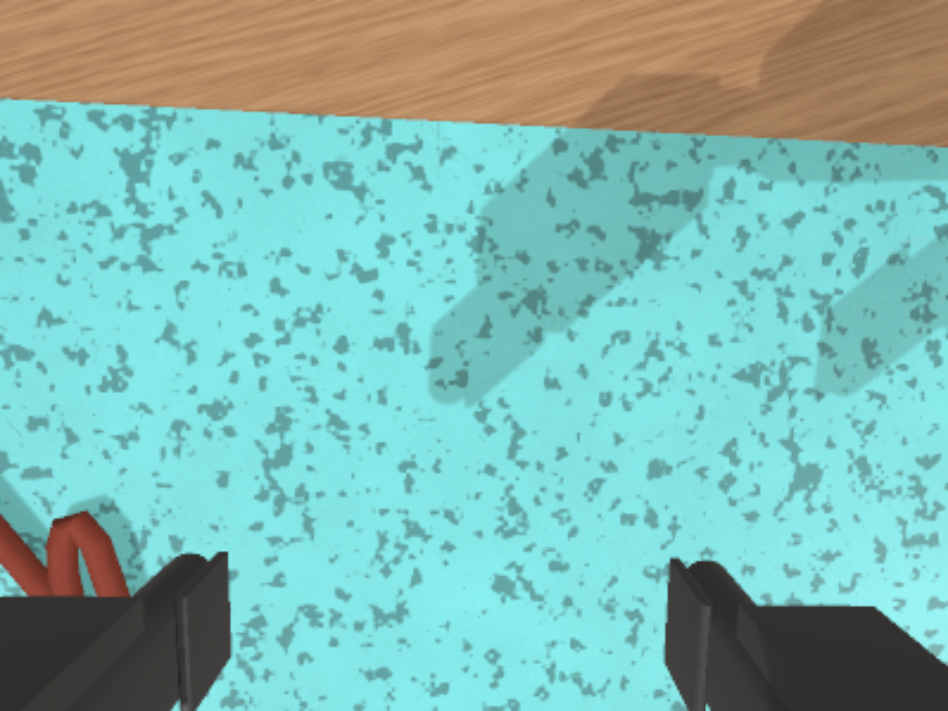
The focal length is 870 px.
> Checking alignment with the spot at pixel (272,101): does the arm go left or right?
Left
> Report the distance the spot at pixel (51,319) lies ahead of the fingertips along the gripper's heading. In inches, please.
Approx. 2.2 inches
> Robot self-check: advance 1.1 inches in gripper direction; still short of the spot at pixel (272,101)? True or false?
True
> Horizontal alignment with the spot at pixel (51,319) requires moving which way, left or right?
Left
